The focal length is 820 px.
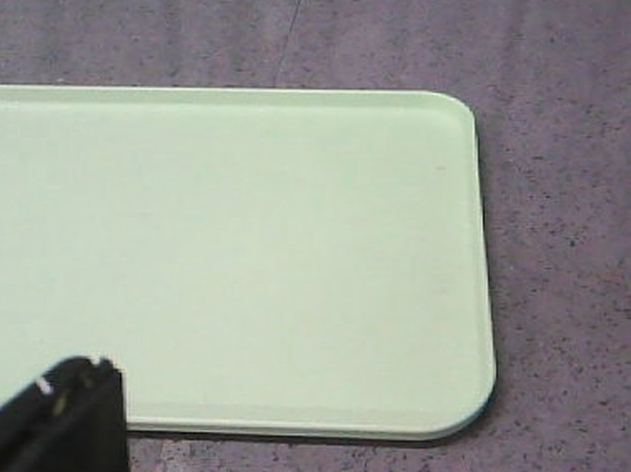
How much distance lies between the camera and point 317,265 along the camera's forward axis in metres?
0.426

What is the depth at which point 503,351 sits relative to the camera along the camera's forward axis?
1.240 feet

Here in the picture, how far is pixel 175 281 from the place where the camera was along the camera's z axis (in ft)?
1.388

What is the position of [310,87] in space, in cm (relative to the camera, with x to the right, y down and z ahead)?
(-0.4, -10.4, 56.8)

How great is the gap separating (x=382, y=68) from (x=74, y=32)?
0.830ft

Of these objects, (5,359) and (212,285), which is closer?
(5,359)

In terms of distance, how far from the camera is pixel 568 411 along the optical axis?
0.351 meters

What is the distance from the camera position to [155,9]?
2.233 ft

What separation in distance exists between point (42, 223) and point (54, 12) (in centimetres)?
29.4

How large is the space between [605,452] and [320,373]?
0.125 meters

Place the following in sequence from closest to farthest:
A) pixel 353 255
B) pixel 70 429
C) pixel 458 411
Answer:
1. pixel 70 429
2. pixel 458 411
3. pixel 353 255

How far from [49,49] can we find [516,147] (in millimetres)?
366

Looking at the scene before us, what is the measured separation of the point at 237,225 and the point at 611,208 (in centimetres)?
20.8

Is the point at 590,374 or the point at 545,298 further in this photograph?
the point at 545,298

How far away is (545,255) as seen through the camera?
0.425m

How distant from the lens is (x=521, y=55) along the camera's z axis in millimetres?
587

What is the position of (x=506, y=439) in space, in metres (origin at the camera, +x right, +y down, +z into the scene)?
(0.080, 0.084, 0.343)

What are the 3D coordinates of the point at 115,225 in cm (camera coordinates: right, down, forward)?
(-10.9, -0.6, 45.7)

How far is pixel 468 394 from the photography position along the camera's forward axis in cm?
35.5

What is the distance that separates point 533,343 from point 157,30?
0.411 meters

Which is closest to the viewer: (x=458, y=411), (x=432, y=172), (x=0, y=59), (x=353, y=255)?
(x=458, y=411)

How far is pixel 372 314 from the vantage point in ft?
1.304

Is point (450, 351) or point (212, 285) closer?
point (450, 351)
